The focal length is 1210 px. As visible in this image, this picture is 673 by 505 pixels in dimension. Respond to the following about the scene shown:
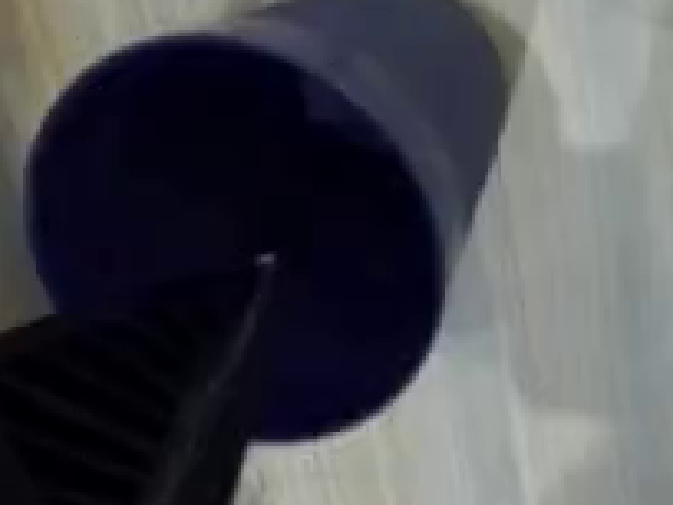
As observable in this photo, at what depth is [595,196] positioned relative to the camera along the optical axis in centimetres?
29.5

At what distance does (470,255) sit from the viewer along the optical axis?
314 mm

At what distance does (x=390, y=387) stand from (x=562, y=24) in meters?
0.109

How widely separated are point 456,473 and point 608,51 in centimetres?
13.1

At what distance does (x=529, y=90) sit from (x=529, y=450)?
0.340ft

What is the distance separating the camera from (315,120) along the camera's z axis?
1.013 ft

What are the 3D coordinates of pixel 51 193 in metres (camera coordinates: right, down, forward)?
(-0.049, -0.011, 0.224)

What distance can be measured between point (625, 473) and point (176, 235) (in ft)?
0.469

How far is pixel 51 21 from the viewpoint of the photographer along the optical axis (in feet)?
1.073

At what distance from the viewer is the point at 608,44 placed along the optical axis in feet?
0.911

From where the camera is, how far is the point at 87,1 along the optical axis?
32.1 centimetres

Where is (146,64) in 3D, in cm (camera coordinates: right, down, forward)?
(-3.3, -3.3, 21.9)

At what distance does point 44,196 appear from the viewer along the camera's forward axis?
22.2 centimetres

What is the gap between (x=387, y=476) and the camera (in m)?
0.352

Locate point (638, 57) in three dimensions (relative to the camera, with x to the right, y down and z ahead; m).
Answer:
(0.071, -0.046, 0.277)

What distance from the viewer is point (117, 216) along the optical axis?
244 millimetres
